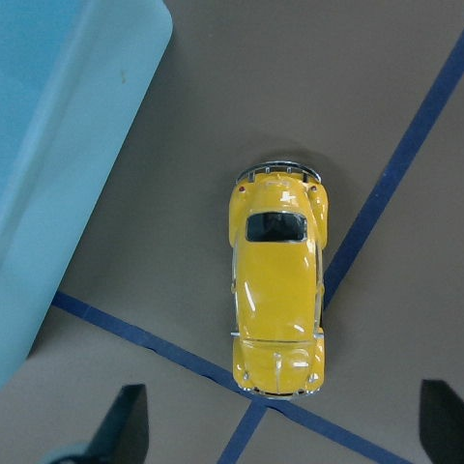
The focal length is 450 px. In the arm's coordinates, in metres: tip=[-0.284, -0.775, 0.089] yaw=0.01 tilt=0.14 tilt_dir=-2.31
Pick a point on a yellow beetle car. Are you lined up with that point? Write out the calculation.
Yellow beetle car: pixel (278, 198)
Spot straight below the gripper: (284, 341)
Error right in the image ~ -0.002 m
Error up in the image ~ 0.064 m
Image right, in the arm's axes = (cos(yaw), sin(yaw)) = (cos(0.01), sin(0.01)) = (1.000, 0.010)
Image up, in the arm's axes = (-sin(yaw), cos(yaw)) = (-0.010, 1.000)
Move = error right * image right + error up * image up = -0.002 * (1.000, 0.010) + 0.064 * (-0.010, 1.000) = (-0.003, 0.064) m
Goal = tip + move = (-0.284, -0.775) + (-0.003, 0.064) = (-0.287, -0.711) m
Distance to move = sqrt((-0.003)**2 + 0.064**2) = 0.064 m
Lined up (within 0.02 m)? 0.064 >= 0.02, so no
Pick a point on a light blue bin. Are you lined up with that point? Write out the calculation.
Light blue bin: pixel (34, 184)
Spot straight below the gripper: (284, 341)
Error right in the image ~ -0.079 m
Error up in the image ~ 0.078 m
Image right, in the arm's axes = (cos(yaw), sin(yaw)) = (cos(0.01), sin(0.01)) = (1.000, 0.010)
Image up, in the arm's axes = (-sin(yaw), cos(yaw)) = (-0.010, 1.000)
Move = error right * image right + error up * image up = -0.079 * (1.000, 0.010) + 0.078 * (-0.010, 1.000) = (-0.080, 0.077) m
Goal = tip + move = (-0.284, -0.775) + (-0.080, 0.077) = (-0.364, -0.698) m
Distance to move = sqrt((-0.080)**2 + 0.077**2) = 0.111 m
Lined up (within 0.02 m)? 0.111 >= 0.02, so no
